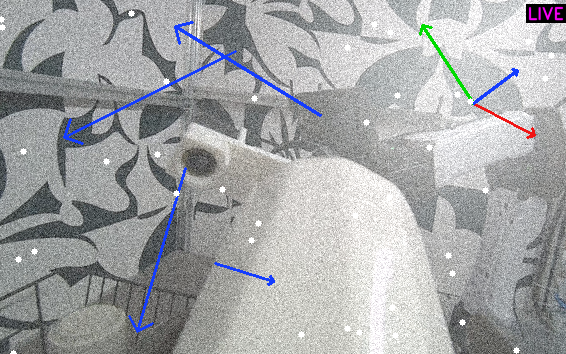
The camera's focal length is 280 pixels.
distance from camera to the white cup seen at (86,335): 16.8 inches.
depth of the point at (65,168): 24.5 inches.
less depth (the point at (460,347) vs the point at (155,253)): The point at (460,347).
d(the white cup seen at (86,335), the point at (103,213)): 13.3 inches.
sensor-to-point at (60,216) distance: 24.7 inches.
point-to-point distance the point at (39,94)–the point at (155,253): 18.2 inches.
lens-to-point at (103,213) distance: 28.0 inches.
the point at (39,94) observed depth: 22.1 inches.
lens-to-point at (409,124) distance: 26.6 inches.
